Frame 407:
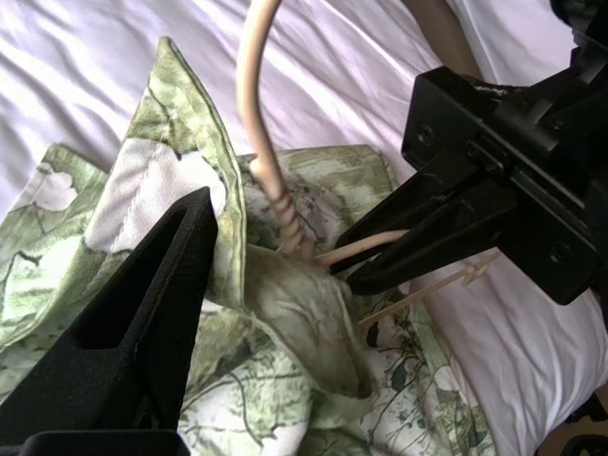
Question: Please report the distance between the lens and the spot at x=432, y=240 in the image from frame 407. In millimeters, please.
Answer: 168

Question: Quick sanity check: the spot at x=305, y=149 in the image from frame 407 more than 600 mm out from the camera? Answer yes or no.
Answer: No.

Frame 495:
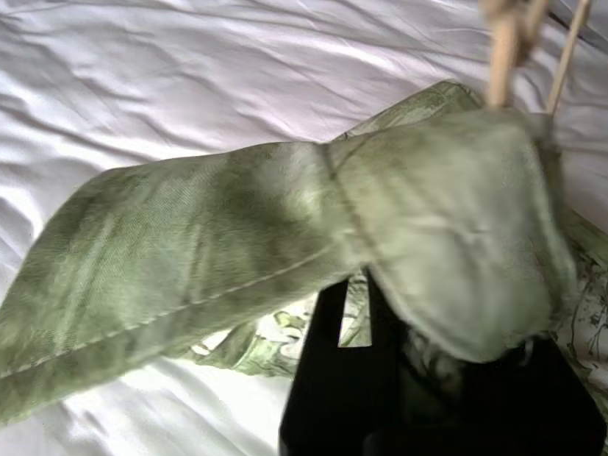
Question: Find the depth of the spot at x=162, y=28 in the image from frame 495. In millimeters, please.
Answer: 482

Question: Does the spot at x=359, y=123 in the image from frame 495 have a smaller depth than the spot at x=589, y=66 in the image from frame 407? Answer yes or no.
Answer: No.

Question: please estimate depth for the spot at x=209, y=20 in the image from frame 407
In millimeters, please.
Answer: 467

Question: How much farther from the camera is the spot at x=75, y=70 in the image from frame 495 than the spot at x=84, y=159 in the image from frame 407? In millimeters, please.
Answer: 92

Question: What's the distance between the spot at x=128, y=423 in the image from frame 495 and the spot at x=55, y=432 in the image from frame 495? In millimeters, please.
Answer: 41

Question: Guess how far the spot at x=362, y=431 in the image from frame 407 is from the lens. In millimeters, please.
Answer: 345

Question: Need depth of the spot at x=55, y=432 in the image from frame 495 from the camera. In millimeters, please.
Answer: 302

